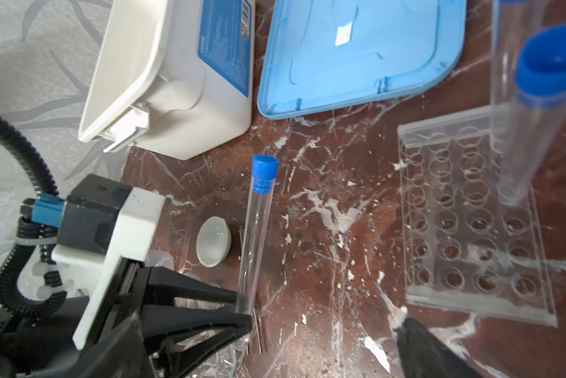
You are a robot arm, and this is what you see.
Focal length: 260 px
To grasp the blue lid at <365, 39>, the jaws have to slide right.
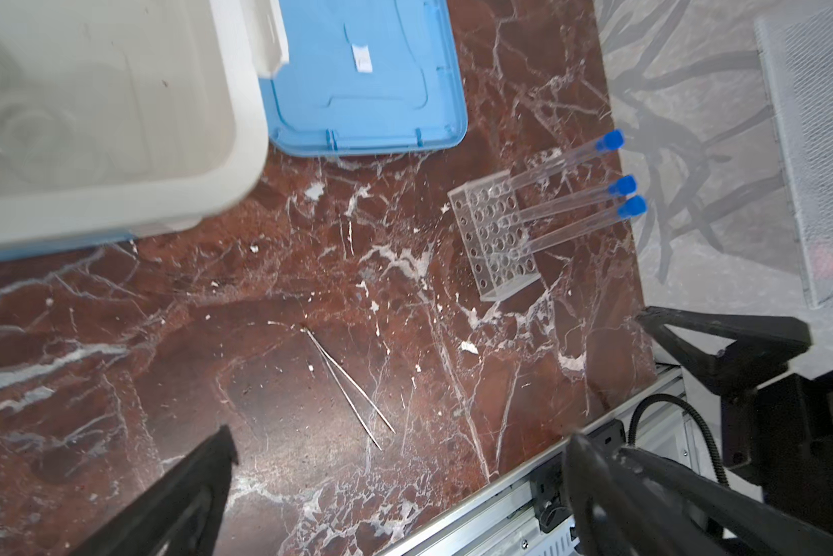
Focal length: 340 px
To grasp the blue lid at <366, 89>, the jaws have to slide left.
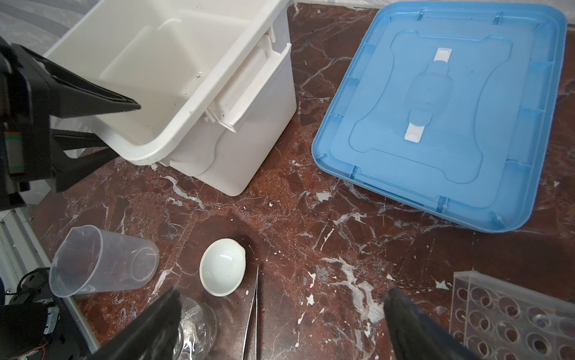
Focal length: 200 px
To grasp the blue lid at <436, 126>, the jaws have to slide right.
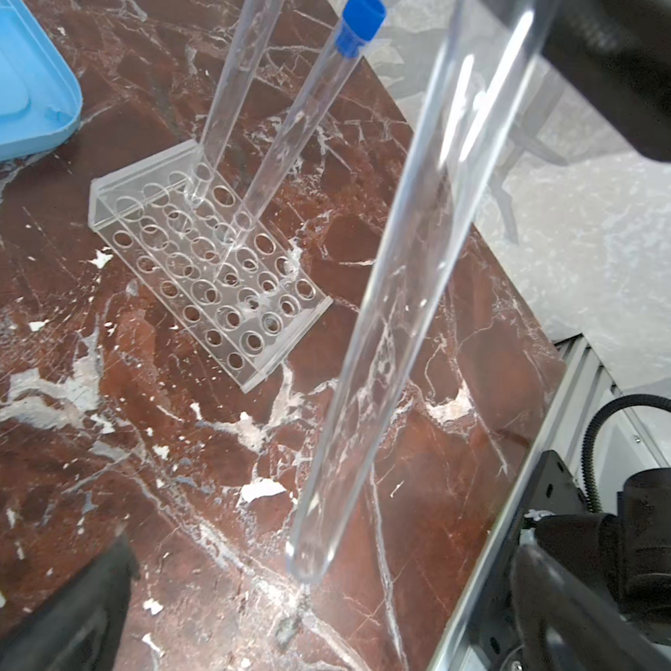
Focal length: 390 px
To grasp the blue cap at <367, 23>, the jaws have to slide right.
